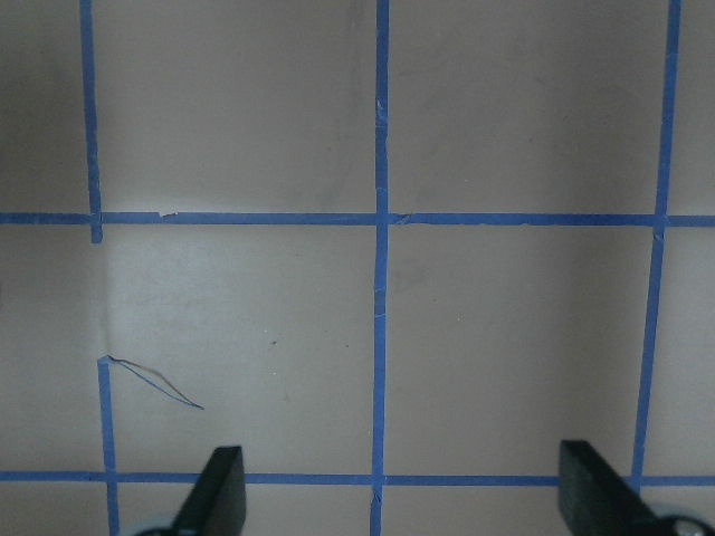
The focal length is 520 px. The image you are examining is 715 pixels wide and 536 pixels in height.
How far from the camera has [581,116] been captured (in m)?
0.43

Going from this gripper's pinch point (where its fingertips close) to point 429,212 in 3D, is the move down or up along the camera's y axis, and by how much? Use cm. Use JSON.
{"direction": "up", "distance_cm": 10.5}

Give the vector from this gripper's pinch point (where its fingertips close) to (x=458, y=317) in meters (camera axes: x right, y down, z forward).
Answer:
(0.075, -0.014, 0.296)

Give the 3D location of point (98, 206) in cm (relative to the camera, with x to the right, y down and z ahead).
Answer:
(-22.3, -5.3, 44.4)

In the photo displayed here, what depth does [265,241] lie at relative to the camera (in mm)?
448

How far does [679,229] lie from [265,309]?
364 mm

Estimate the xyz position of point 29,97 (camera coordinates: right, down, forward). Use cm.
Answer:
(-27.6, -14.3, 43.2)

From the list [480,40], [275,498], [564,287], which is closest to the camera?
[480,40]

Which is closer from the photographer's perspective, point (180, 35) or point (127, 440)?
point (180, 35)

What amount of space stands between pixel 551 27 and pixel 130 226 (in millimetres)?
388

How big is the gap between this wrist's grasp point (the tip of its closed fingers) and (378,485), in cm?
34.8

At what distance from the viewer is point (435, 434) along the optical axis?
0.47 meters

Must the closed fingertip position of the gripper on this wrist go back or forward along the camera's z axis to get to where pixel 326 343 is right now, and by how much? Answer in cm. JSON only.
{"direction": "forward", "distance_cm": 30.0}

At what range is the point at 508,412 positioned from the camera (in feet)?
1.53

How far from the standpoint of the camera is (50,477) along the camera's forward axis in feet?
1.57

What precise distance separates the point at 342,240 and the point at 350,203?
3.2cm

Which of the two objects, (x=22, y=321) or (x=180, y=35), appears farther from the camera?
(x=22, y=321)

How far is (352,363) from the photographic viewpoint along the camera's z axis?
462mm

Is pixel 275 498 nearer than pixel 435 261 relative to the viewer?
No

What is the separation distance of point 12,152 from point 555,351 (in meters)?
0.50

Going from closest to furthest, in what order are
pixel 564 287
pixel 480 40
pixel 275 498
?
1. pixel 480 40
2. pixel 564 287
3. pixel 275 498

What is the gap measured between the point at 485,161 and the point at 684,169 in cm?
16.8

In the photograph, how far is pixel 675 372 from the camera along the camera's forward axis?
1.514 ft

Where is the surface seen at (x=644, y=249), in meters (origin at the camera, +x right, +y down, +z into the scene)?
(0.244, -0.016, 0.447)

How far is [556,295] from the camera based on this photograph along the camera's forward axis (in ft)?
1.49

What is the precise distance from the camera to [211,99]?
1.416ft

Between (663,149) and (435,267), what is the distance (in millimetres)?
214
